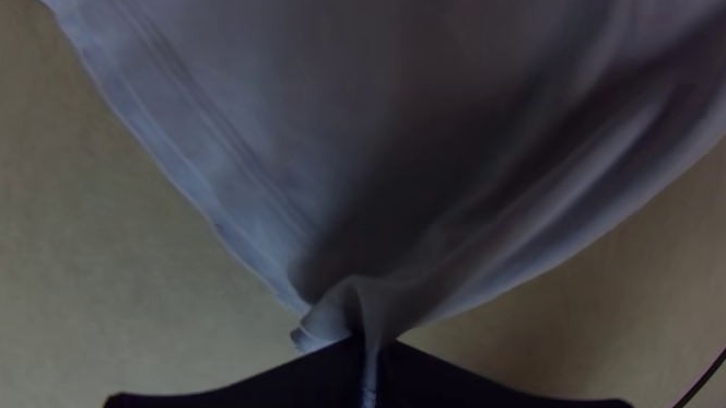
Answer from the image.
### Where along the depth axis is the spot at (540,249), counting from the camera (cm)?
13.0 centimetres

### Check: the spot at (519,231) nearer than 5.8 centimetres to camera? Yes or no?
No

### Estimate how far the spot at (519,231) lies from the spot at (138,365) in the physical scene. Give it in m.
0.165 metres

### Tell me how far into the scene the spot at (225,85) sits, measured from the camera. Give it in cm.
11.2 centimetres

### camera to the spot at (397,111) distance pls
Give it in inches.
4.6 inches

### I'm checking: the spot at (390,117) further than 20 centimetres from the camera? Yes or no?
No

